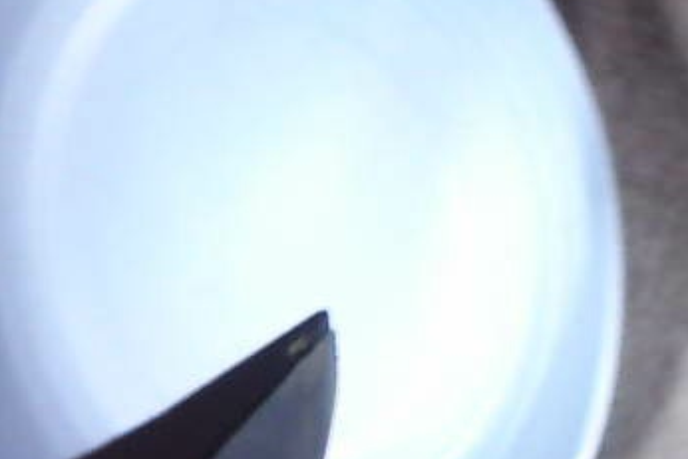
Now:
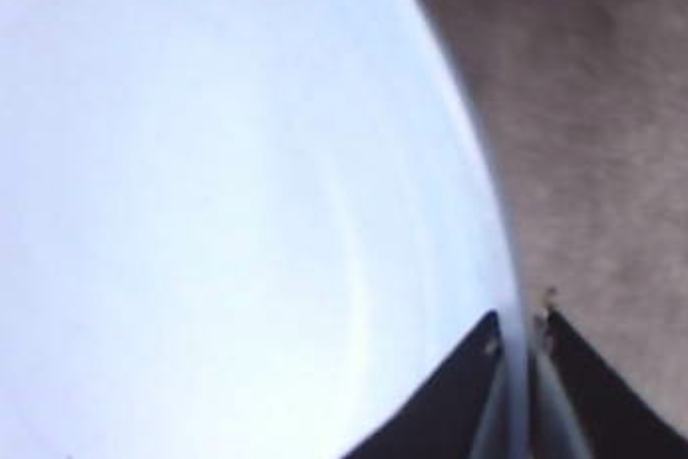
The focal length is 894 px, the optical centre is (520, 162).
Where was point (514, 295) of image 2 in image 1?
moved
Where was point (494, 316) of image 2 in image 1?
on the gripper
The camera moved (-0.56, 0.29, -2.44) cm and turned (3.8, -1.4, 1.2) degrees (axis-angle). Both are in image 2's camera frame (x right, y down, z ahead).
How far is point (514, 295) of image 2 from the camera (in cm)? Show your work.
In image 1: it moved, so can't triangulate
Estimated depth ~ 11.9 cm
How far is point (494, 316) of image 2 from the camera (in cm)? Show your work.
In image 1: it moves with the camera, so can't triangulate
Estimated depth ~ 12.5 cm
